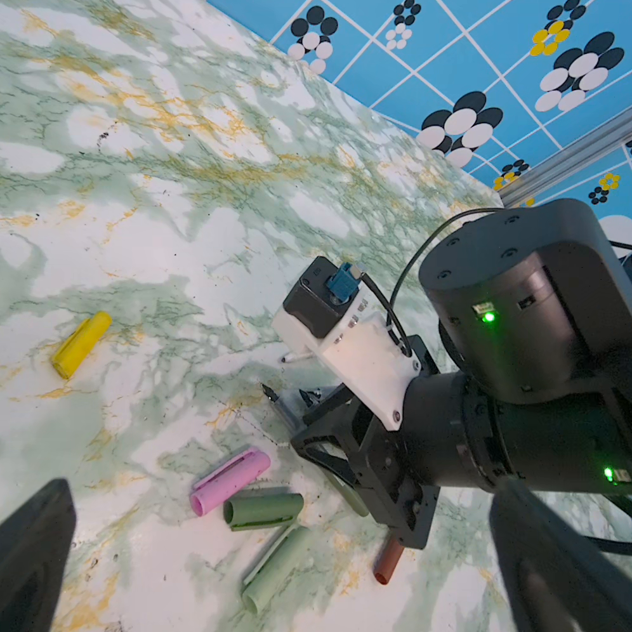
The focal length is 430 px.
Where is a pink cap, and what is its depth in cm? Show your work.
Location: (230, 483)
Edge pixels: (191, 506), (266, 453)
Size in pixels = √((266 − 191)² + (506 − 453)²) = 92 px
Physical size ≈ 5.6 cm
Depth = focal length × physical size ÷ size in pixels = 430 × 5.6 ÷ 92 = 26.2 cm
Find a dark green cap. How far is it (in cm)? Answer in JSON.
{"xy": [264, 508], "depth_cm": 27.0}
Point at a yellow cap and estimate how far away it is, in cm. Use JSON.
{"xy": [81, 344], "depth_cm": 24.7}
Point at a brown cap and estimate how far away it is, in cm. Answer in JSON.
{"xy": [388, 560], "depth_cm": 31.6}
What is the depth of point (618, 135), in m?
0.801
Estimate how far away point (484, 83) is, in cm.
70.6
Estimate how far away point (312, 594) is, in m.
0.277
